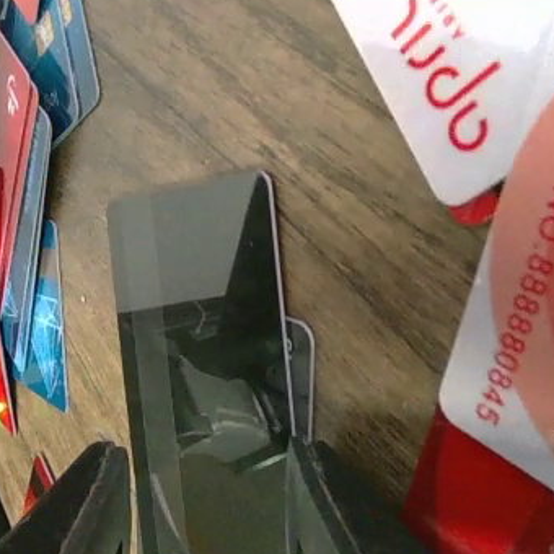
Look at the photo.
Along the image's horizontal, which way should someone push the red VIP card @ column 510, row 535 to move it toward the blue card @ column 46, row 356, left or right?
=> Left.
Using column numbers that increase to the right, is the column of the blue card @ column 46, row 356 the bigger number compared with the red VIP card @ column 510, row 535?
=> No.
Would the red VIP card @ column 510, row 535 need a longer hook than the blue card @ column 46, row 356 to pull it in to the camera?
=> No.
